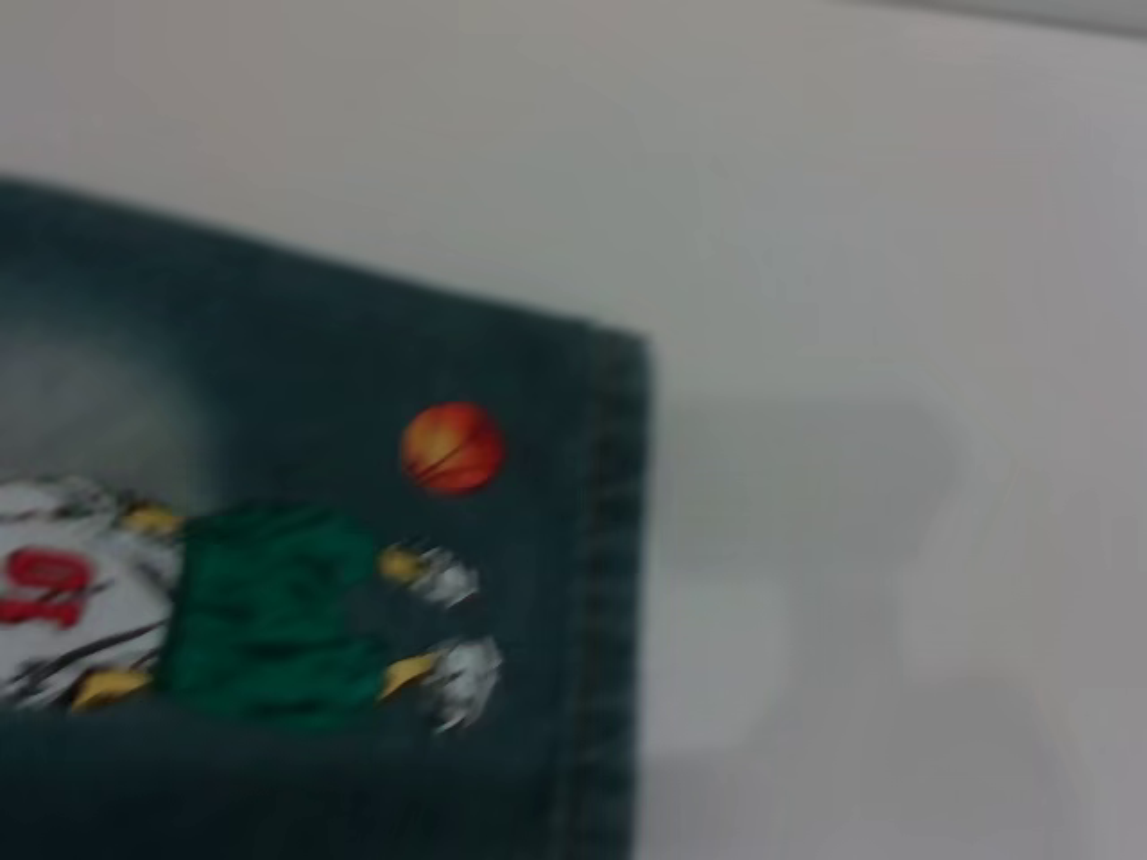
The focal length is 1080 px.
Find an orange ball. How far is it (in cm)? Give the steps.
Pixel: (452, 443)
Endpoints: (402, 448), (502, 448)
Apparent size = 502 - 402 = 100 px
Real size: about 2.9 cm
Depth = focal length * real size / apparent size = 1080 * 2.9 / 100 = 31.3 cm
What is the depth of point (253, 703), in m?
0.277
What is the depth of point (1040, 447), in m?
0.347
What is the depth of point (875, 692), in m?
0.304
